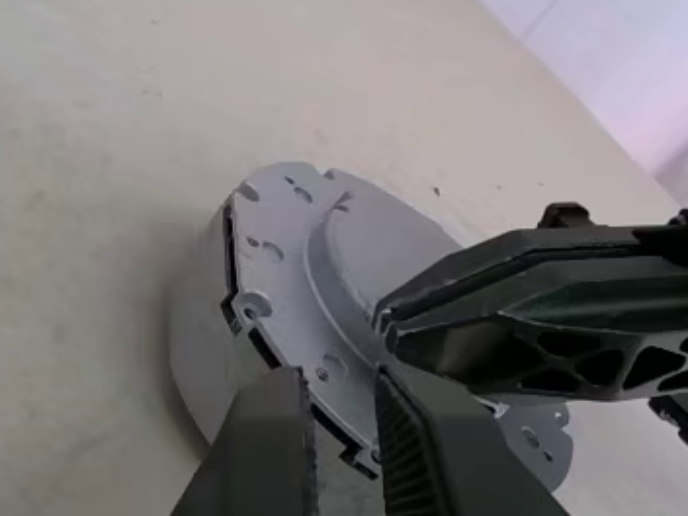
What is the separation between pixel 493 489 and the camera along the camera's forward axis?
69 mm

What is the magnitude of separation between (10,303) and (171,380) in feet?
0.134

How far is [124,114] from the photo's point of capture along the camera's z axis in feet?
0.807

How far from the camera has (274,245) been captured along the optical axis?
174 millimetres

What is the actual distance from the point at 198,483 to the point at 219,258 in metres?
0.102

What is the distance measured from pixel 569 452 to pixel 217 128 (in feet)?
0.531

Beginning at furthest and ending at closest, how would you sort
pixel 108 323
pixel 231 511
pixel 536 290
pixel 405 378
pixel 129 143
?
1. pixel 129 143
2. pixel 108 323
3. pixel 536 290
4. pixel 405 378
5. pixel 231 511

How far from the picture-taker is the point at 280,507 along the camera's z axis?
0.216ft

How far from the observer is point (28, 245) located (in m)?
0.185

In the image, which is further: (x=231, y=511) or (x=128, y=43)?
(x=128, y=43)

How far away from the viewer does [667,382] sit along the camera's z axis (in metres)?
0.153

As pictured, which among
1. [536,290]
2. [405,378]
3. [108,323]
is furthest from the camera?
[108,323]

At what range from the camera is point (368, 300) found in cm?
16.2

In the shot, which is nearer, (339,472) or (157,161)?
(339,472)

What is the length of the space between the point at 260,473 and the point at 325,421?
7.0 centimetres

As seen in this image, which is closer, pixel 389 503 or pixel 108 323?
pixel 389 503

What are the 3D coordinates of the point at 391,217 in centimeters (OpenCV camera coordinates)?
(1.2, -1.0, 20.5)

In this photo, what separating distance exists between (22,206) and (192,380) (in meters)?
0.069

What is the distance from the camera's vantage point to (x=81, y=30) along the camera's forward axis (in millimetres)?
265

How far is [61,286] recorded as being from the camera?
182 millimetres

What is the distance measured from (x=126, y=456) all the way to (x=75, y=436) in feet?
0.038

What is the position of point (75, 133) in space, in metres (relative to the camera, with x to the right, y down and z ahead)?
(-0.079, -0.037, 0.224)

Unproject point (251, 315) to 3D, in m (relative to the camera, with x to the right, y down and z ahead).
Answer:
(-0.019, 0.012, 0.158)
